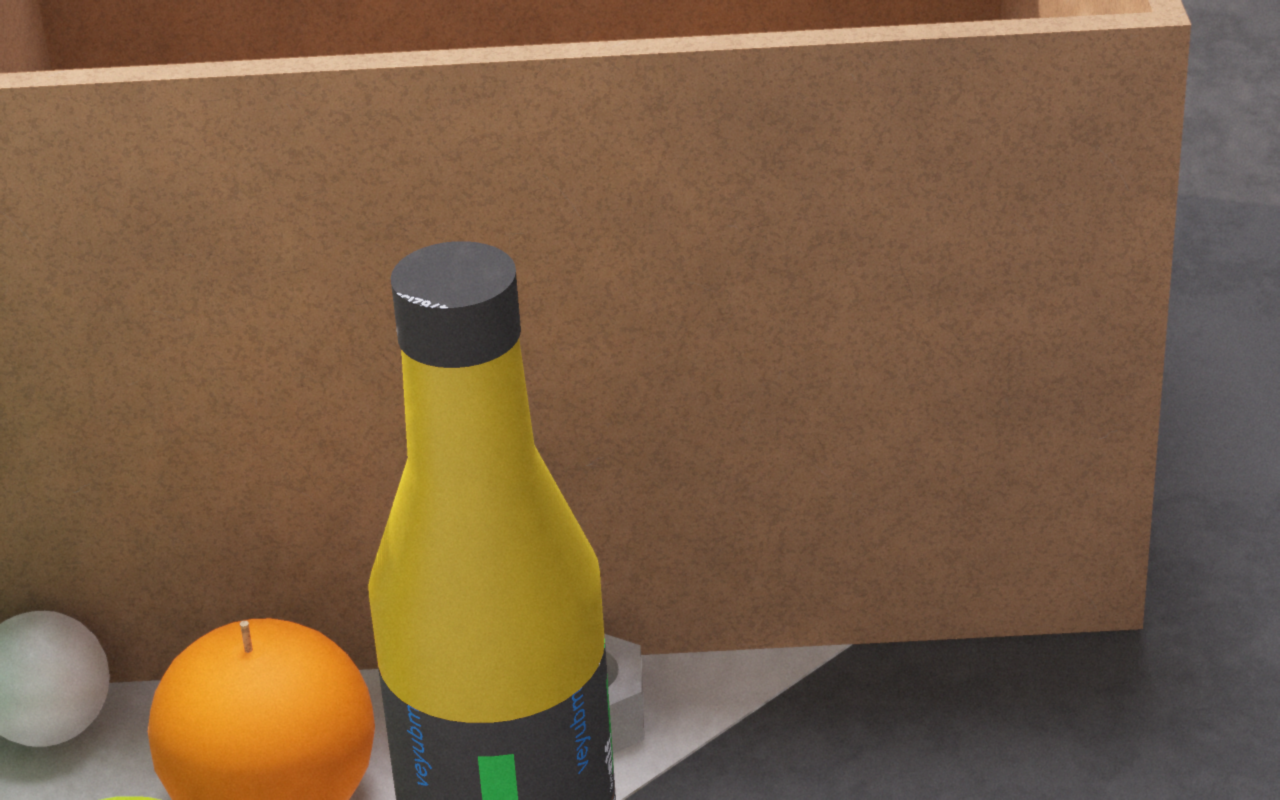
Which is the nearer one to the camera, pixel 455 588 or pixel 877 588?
pixel 455 588

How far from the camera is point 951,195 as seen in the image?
2.550 feet

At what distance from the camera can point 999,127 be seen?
0.765 metres

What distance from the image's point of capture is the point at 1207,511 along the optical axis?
0.924m

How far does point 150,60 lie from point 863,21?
287mm

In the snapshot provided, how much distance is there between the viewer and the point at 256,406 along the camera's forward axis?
813 mm

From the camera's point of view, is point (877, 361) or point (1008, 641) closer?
point (877, 361)

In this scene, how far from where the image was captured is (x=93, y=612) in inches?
33.76

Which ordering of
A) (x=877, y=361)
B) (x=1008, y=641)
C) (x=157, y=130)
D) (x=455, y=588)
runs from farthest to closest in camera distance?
(x=1008, y=641), (x=877, y=361), (x=157, y=130), (x=455, y=588)

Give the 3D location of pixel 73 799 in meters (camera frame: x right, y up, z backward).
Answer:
(-0.177, -0.124, -0.829)

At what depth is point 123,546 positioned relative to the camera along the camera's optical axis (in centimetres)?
84.3

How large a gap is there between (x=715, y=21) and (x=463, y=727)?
45.9 cm

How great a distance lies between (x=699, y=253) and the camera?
0.786 metres

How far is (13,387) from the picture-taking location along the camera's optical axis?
0.807 meters

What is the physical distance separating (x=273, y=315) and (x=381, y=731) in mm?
144

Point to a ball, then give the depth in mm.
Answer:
(49, 678), 825 mm

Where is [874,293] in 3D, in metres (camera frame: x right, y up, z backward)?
(0.070, 0.032, -0.796)

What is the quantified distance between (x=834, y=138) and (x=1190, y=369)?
283 mm
